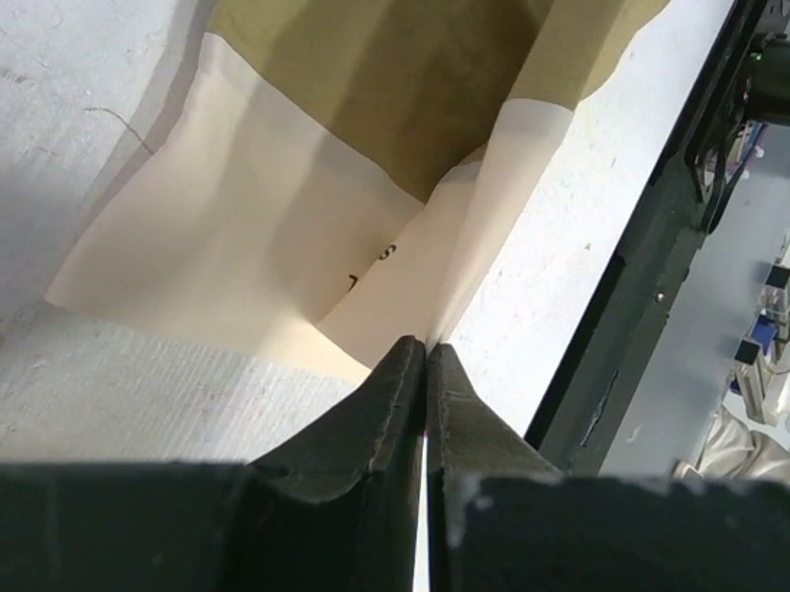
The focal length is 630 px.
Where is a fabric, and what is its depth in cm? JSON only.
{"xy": [295, 242], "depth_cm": 19.2}
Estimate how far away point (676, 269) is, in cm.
50.7
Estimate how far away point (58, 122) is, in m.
0.132
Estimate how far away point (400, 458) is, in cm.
9.2
